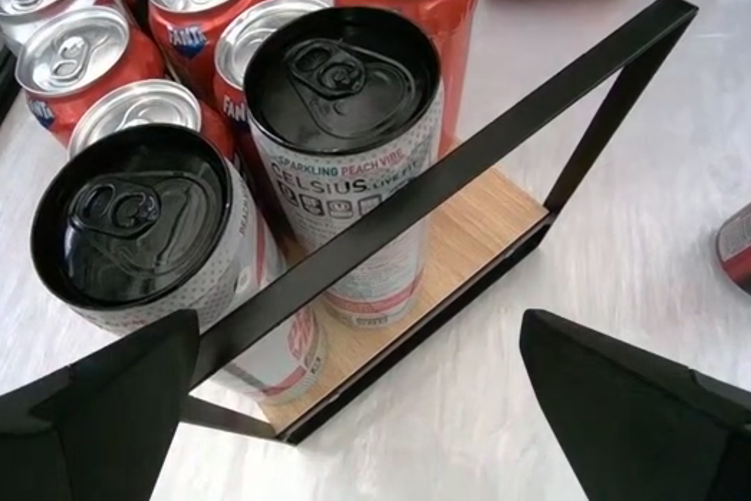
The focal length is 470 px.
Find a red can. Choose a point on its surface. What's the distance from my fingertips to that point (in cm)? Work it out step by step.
Where the fingertips would meet: pixel (355, 328), depth ≈ 11.0 cm
Red can: pixel (89, 55), depth ≈ 20.3 cm
Forward = object depth - fingertip depth = 20.3 - 11.0 = 9.3 cm
Right of the fingertips ≈ -10.8 cm
Down from the fingertips ≈ -10.3 cm
Total distance = √(forward² + right² + down²) = √(9.3² + (-10.8)² + (-10.3)²) = 17.6 cm
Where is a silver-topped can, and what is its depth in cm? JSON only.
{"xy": [23, 5], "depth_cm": 22.7}
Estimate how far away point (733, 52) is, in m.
0.342
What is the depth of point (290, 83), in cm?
13.3
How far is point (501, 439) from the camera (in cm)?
25.8
